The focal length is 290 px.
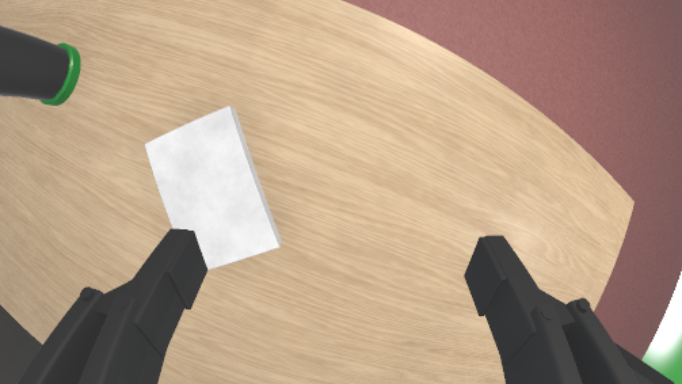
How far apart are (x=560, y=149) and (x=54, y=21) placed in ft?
2.615

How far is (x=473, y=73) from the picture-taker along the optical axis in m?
0.313

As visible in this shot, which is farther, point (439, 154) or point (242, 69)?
point (439, 154)

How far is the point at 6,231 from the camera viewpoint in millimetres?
258

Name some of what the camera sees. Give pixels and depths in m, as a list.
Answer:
- box [213, 187]: 0.270 m

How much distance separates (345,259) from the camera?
322 millimetres

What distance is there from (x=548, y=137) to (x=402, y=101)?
22.9 centimetres

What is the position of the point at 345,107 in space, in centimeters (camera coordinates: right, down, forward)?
(0.5, -9.0, 30.2)

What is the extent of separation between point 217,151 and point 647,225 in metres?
2.841

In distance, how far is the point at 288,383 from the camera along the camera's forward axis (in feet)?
1.100

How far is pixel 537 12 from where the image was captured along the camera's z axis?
1.103 metres

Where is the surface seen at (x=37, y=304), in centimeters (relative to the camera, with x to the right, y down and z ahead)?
(-52.9, 19.9, 27.9)

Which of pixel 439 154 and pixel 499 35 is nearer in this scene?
pixel 439 154

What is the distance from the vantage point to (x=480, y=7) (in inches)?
42.17

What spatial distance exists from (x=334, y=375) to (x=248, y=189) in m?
0.272

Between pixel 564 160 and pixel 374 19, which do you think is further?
pixel 564 160

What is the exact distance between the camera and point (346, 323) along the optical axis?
0.332 meters

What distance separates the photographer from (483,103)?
1.045 ft
